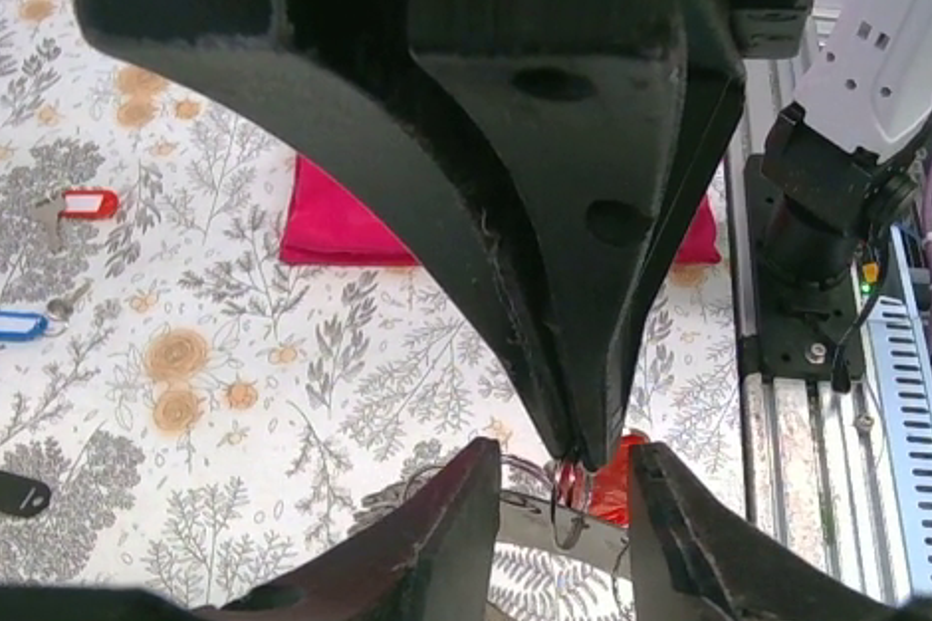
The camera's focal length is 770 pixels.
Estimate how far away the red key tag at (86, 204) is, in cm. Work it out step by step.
Actual size ≈ 3.9 cm
Endpoints: (64, 204), (117, 204)
Size in pixels = 117 - 64 = 53 px
Distance from the camera = focal length * actual size / size in pixels = 770 * 3.9 / 53 = 56.7 cm
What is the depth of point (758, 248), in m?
0.56
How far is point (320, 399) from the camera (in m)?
0.49
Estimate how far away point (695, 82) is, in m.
0.12
